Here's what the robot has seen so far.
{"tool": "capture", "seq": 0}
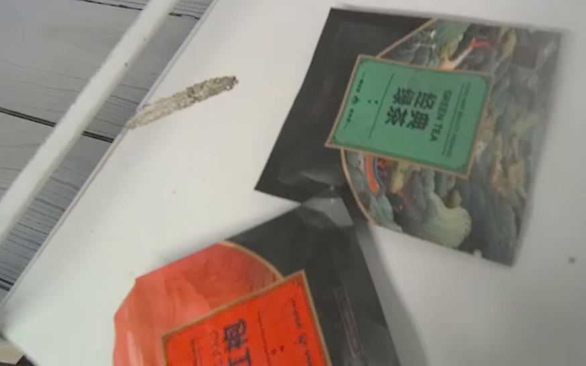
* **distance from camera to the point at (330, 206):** 15.1cm.
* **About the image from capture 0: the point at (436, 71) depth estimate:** 15.5cm.
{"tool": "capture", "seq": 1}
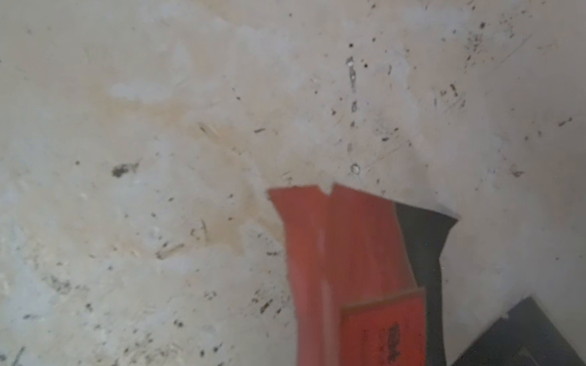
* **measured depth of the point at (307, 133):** 13.9cm.
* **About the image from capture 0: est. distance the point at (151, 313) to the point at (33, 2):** 51.9cm.
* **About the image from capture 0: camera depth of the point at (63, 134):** 17.5cm.
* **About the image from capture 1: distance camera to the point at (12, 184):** 14.1cm.
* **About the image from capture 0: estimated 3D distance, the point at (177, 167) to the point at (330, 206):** 6.7cm.
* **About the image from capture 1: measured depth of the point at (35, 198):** 14.0cm.
